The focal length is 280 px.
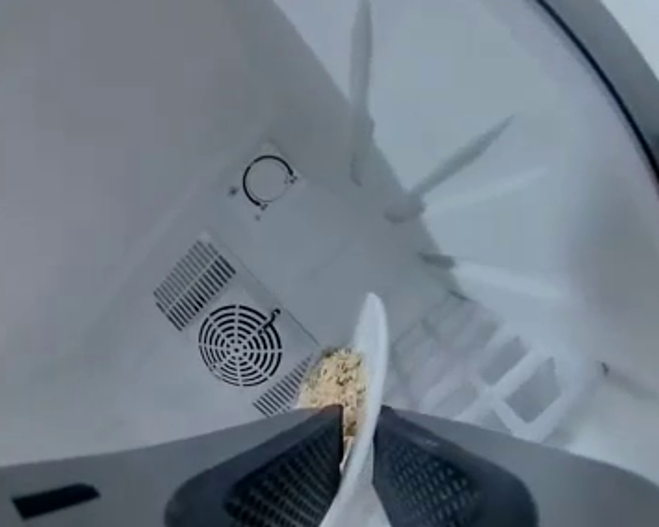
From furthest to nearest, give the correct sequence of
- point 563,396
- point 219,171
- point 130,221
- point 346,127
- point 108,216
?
1. point 219,171
2. point 130,221
3. point 108,216
4. point 346,127
5. point 563,396

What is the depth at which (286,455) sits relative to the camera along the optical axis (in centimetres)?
7.2

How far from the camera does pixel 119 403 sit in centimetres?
26.3

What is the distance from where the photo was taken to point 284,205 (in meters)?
0.244

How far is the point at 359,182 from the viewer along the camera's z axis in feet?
0.665

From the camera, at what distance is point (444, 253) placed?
149 millimetres

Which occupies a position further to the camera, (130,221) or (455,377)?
(130,221)

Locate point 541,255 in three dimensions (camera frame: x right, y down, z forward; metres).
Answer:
(0.061, -0.003, 0.068)

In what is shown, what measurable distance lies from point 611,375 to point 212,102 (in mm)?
250

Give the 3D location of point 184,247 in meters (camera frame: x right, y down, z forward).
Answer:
(-0.137, -0.015, 0.253)

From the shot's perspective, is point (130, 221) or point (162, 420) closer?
point (130, 221)

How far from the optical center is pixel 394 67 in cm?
6.3

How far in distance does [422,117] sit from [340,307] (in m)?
0.194

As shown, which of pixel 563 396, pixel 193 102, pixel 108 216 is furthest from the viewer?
pixel 108 216

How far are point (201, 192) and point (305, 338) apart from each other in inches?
6.46

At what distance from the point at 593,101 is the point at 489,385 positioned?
116 mm

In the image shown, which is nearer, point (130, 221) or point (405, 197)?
point (405, 197)

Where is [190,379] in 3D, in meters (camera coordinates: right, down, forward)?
(-0.144, 0.117, 0.264)

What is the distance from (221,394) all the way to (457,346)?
0.761ft

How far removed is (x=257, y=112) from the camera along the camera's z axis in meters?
0.209

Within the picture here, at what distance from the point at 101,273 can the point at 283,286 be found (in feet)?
0.570

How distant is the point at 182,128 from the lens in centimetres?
17.0

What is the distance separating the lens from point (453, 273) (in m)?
0.162
